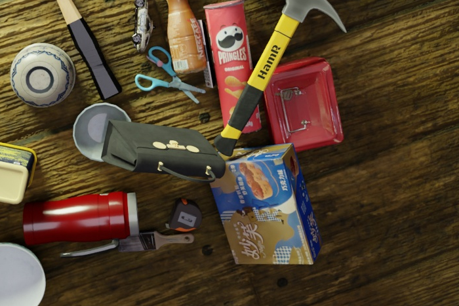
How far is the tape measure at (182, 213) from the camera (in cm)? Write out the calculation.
Edges: (191, 200), (178, 231)
True size parallel to the image plane ≈ 6.3 cm
Apparent size = sqrt((191 - 178)^2 + (231 - 200)^2) = 34 px
Focal length ≈ 600 px
Depth = focal length * true size / apparent size = 600 * 6.3 / 34 = 111.2 cm
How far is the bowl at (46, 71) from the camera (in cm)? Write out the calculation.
Edges: (9, 75), (76, 75)
True size parallel to the image plane ≈ 11.5 cm
Apparent size = 76 - 9 = 67 px
Depth = focal length * true size / apparent size = 600 * 11.5 / 67 = 103.0 cm
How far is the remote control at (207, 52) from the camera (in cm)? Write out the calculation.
Edges: (201, 19), (211, 88)
True size parallel to the image plane ≈ 12.6 cm
Apparent size = sqrt((211 - 201)^2 + (88 - 19)^2) = 70 px
Depth = focal length * true size / apparent size = 600 * 12.6 / 70 = 108.0 cm
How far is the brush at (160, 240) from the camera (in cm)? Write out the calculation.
Edges: (118, 244), (194, 237)
True size parallel to the image plane ≈ 14.3 cm
Apparent size = sqrt((194 - 118)^2 + (244 - 237)^2) = 76 px
Depth = focal length * true size / apparent size = 600 * 14.3 / 76 = 112.9 cm
